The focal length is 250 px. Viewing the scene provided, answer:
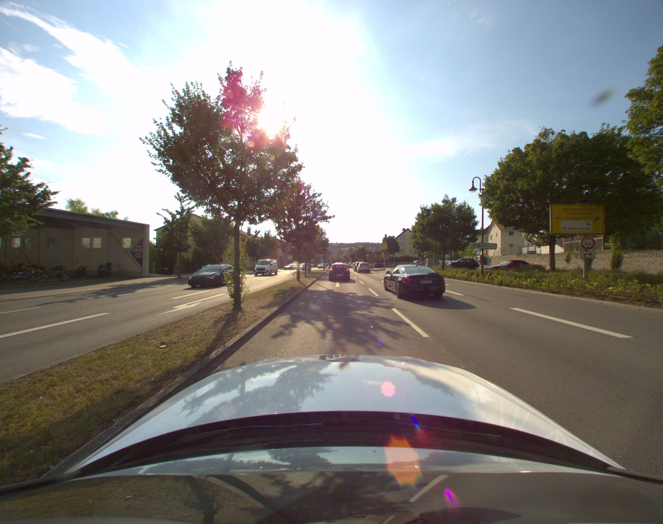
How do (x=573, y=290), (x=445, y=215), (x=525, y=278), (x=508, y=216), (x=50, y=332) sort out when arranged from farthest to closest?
(x=445, y=215) → (x=508, y=216) → (x=525, y=278) → (x=573, y=290) → (x=50, y=332)

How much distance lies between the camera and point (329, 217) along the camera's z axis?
17.4m

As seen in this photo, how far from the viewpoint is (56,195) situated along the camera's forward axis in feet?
41.8

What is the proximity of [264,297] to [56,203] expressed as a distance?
12.6 m

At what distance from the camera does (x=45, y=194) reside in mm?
12498

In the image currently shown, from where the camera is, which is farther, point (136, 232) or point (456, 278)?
point (136, 232)

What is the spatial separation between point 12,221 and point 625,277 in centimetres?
2731

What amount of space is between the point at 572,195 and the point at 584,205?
405 centimetres

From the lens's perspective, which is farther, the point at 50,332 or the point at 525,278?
the point at 525,278

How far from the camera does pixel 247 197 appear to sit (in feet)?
20.6

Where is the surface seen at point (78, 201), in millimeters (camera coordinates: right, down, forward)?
(-31933, -7225, 30710)

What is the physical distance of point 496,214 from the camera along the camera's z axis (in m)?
14.1

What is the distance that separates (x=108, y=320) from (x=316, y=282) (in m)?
12.6

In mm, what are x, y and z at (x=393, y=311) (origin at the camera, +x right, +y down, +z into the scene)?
(1736, 1520, 7508)

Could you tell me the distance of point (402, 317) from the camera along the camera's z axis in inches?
260

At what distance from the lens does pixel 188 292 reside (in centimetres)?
1364

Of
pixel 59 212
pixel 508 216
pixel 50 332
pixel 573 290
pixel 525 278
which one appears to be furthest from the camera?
pixel 59 212

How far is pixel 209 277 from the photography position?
1602 cm

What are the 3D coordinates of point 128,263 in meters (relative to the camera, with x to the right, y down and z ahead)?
(-20.63, 0.24, 24.68)

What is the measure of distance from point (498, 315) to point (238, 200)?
7.50 meters

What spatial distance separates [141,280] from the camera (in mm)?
21935

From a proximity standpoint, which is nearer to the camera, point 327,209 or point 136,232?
point 327,209

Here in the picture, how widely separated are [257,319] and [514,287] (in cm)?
1244
